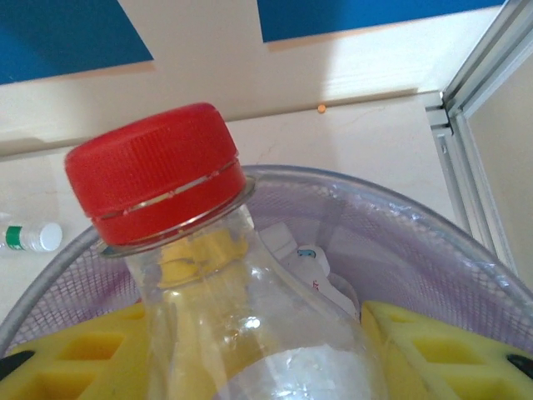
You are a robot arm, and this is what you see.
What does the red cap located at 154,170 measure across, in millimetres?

21 millimetres

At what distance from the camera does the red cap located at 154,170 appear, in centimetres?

6.0 centimetres

